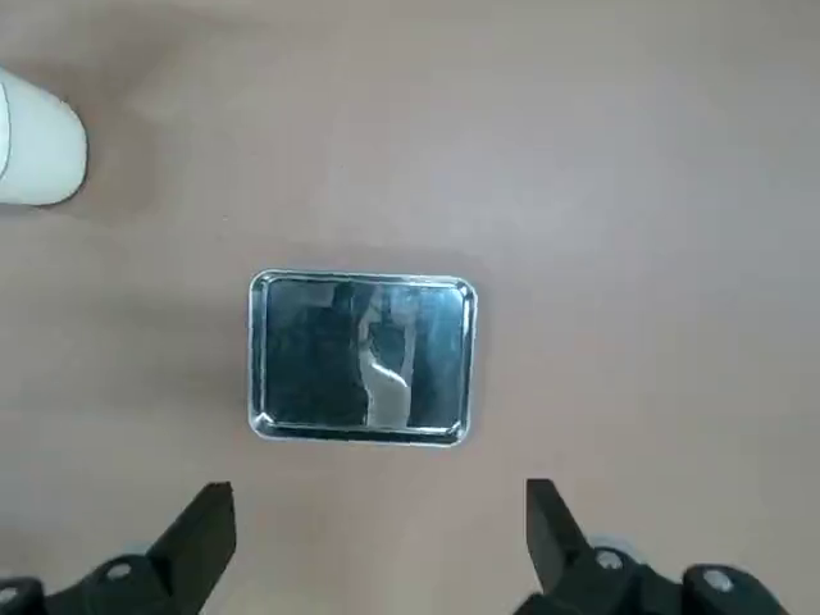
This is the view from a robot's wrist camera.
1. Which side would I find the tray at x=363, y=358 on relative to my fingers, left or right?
Left.
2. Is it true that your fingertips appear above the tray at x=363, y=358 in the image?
No.
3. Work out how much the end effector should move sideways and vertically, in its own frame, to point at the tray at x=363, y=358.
5.1 centimetres left, then 5.4 centimetres down.
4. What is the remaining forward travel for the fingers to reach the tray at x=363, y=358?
~43.4 centimetres.
